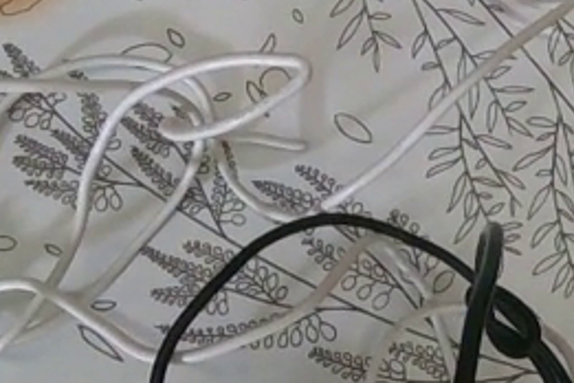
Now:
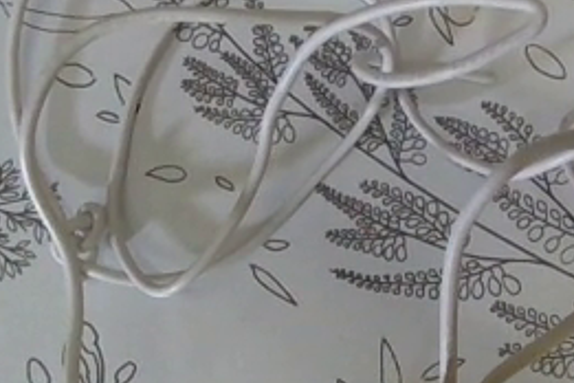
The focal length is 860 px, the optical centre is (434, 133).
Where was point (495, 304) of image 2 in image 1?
[313, 351]
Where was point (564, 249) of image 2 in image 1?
[375, 296]
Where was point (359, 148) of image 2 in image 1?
[182, 212]
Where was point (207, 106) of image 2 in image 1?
[38, 179]
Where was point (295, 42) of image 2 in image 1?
[122, 119]
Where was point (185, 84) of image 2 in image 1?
[17, 160]
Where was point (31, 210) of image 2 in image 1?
out of view
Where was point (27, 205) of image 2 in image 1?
out of view
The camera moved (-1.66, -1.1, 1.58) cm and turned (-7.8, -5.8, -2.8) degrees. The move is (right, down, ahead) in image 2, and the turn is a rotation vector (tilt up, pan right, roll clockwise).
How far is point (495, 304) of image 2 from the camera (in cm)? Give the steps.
Match in image 1: (313, 351)
Lens distortion: small
Corrected for the turn = (313, 351) rotated by (7.8, 5.8, 2.8) degrees = (395, 225)
Parallax in x = 395 − 495 = -100 px
Pixels from centre = 395 − 434 = -39 px
Depth = (focal length × move right − pixels from centre × move ahead) / parallax = (860 × (-1.66) − (-39) × 1.58) / (-100) = (-1427.6 − (-61.62)) / (-100) = -1365.98 / (-100) = 13.7 cm
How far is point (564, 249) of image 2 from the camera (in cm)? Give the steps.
Match in image 1: (375, 296)
Lens distortion: small
Corrected for the turn = (375, 296) rotated by (7.8, 5.8, 2.8) degrees = (458, 176)
Parallax in x = 458 − 564 = -106 px
Pixels from centre = 458 − 434 = 24 px
Depth = (focal length × move right − pixels from centre × move ahead) / parallax = (860 × (-1.66) − 24 × 1.58) / (-106) = (-1427.6 − 37.92) / (-106) = -1465.52 / (-106) = 13.8 cm
